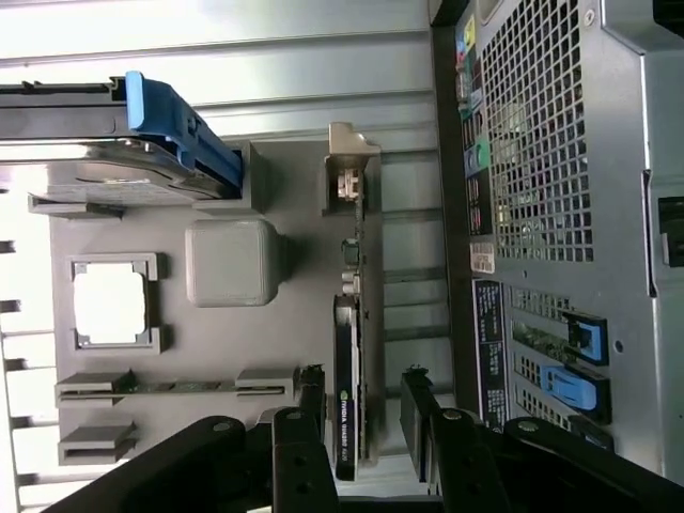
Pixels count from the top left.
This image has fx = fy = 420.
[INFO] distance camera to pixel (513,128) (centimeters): 19.5
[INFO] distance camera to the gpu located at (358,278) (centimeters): 20.0
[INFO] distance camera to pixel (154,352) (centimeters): 26.6
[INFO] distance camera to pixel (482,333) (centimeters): 27.0
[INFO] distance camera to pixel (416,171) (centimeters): 28.2
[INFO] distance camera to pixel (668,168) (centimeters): 11.5
